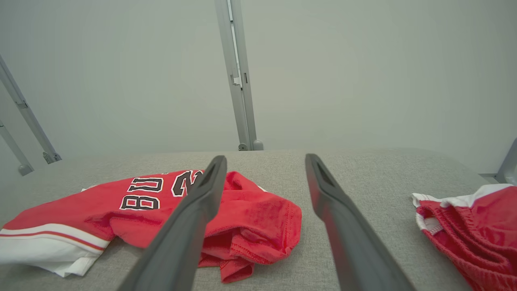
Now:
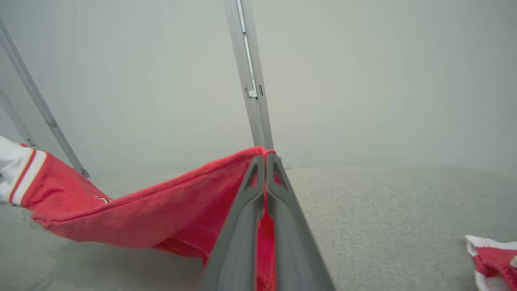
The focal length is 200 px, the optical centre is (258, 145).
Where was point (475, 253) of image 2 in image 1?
[418, 205]
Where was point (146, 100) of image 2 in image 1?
[128, 83]
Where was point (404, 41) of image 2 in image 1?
[375, 40]
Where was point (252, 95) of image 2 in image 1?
[237, 83]
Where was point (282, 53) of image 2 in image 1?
[267, 43]
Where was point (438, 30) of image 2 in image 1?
[403, 33]
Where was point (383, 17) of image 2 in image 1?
[358, 17]
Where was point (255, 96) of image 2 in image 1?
[240, 83]
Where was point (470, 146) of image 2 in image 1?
[425, 136]
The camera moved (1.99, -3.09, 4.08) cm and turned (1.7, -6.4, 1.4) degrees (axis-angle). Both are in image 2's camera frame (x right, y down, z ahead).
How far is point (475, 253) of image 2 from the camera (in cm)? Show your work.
Match in image 1: (418, 205)
Lens distortion: too large to triangulate
Depth by eye ≈ 19.7 cm
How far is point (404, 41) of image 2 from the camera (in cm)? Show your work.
Match in image 1: (375, 40)
Lens distortion: too large to triangulate
Depth by eye ≈ 51.5 cm
